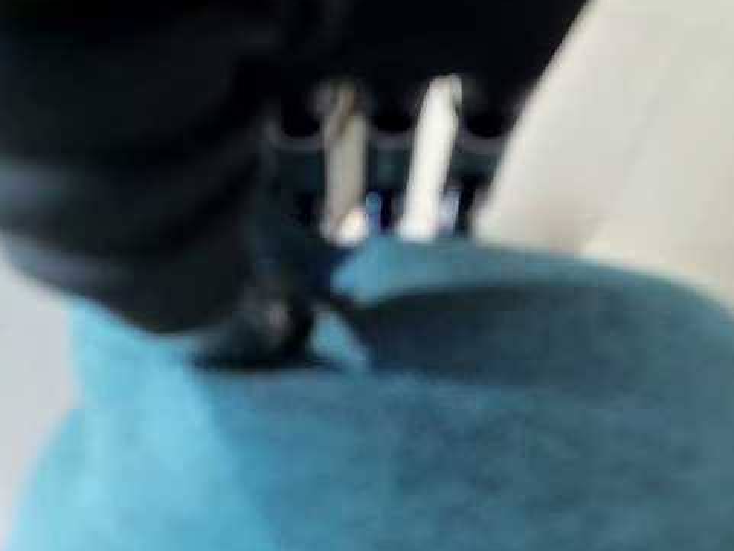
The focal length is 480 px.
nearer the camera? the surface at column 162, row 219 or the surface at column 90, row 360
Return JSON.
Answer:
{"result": "surface at column 162, row 219"}
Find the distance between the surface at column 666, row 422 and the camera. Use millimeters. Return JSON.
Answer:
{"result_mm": 86}
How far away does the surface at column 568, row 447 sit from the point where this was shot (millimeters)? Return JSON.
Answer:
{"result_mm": 84}
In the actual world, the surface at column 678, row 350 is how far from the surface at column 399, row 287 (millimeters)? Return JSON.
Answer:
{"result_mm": 55}
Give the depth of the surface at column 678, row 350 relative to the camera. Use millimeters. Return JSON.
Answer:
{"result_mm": 94}
